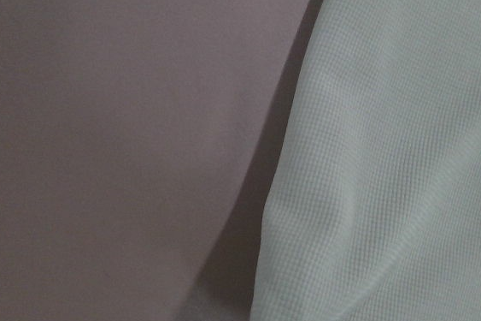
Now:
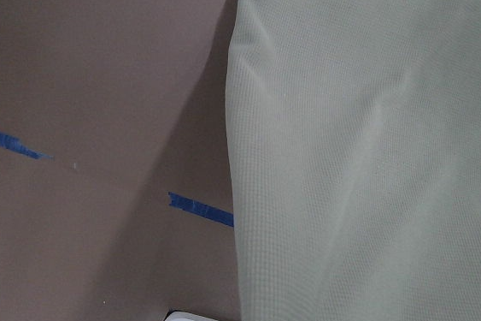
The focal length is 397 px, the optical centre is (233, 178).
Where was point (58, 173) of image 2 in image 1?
out of view
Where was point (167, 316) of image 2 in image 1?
out of view
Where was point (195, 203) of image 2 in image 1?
out of view
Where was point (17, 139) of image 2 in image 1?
out of view
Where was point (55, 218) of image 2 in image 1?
out of view
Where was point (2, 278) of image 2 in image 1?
out of view
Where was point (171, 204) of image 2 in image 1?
out of view
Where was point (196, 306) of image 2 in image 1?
out of view
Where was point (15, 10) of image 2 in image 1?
out of view
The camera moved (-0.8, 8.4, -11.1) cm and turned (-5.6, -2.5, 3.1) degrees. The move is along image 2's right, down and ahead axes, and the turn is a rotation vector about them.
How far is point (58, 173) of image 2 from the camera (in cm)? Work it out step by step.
Same point in image 1: out of view, so can't triangulate
Depth ~ 29.0 cm
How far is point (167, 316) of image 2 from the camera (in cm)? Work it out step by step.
Same point in image 1: out of view, so can't triangulate
Depth ~ 31.2 cm
